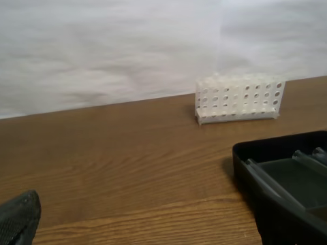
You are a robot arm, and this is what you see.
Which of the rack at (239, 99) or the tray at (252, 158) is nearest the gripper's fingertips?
the tray

